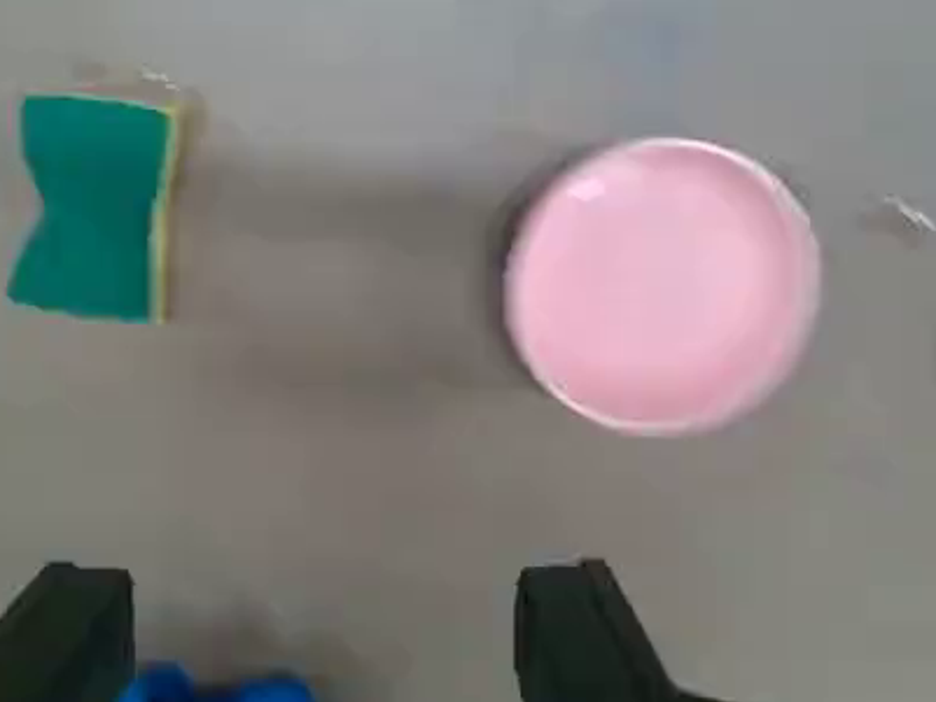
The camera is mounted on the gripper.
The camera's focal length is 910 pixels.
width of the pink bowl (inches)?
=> around 5.6 in
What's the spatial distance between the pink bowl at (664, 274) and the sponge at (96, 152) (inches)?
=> around 11.0 in
